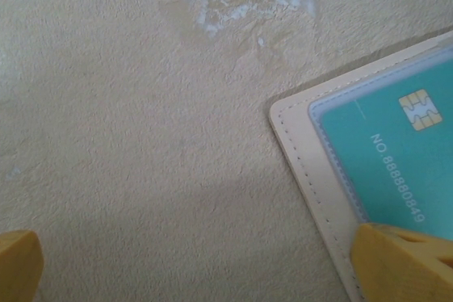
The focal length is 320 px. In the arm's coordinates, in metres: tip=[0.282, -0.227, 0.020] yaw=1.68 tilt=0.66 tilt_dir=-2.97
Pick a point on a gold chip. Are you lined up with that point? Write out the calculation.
Gold chip: at (419, 110)
Where the gripper would land if lowered straight down: (194, 237)
Error right in the picture: about 0.071 m
Error up in the picture: about 0.041 m
Picture right, in the arm's axes = (cos(yaw), sin(yaw)) = (cos(1.68), sin(1.68)) = (-0.109, 0.994)
Picture up, in the arm's axes = (-sin(yaw), cos(yaw)) = (-0.994, -0.109)
Move = error right * picture right + error up * picture up = 0.071 * (-0.109, 0.994) + 0.041 * (-0.994, -0.109) = (-0.048, 0.066) m
New position = tip + move = (0.282, -0.227) + (-0.048, 0.066) = (0.234, -0.161) m
Length of the move = sqrt((-0.048)^2 + 0.066^2) = 0.082 m
Lined up (within 0.02 m)? 0.082 >= 0.02, so no
